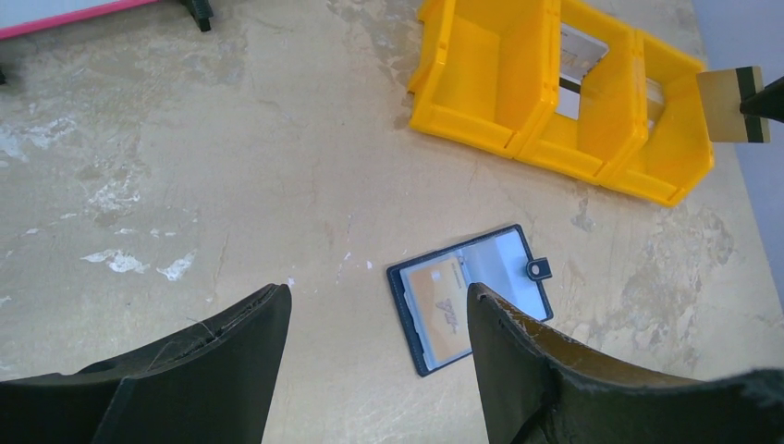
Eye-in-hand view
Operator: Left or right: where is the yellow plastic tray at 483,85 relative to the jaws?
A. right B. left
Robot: A.
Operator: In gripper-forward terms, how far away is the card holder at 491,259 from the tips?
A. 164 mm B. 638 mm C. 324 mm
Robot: A.
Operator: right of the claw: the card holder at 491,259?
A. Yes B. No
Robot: A.
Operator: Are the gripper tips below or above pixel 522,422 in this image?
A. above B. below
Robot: A.
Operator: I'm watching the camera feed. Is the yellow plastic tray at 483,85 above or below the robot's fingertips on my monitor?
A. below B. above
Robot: B.
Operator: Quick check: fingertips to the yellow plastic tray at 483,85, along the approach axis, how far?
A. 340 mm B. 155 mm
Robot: A.
